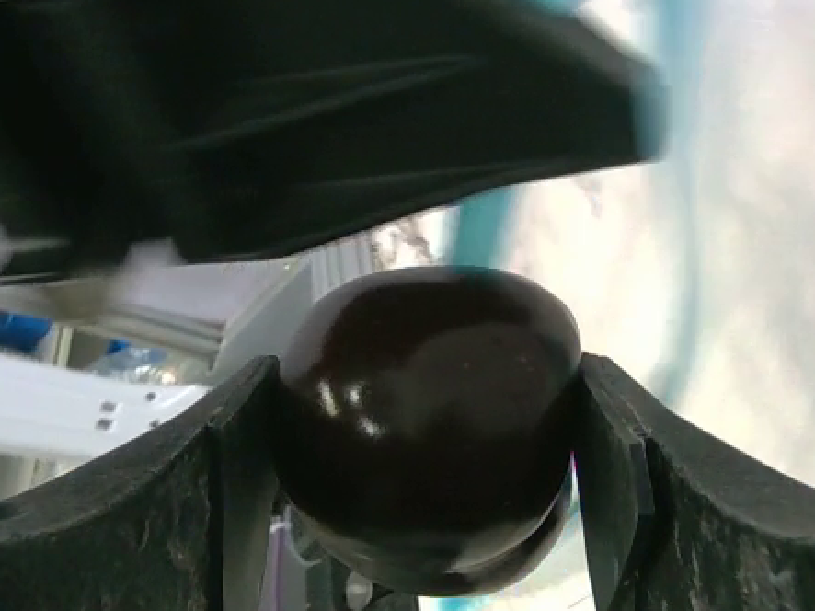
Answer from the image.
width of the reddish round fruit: 2 inches
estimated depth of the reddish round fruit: 4 inches
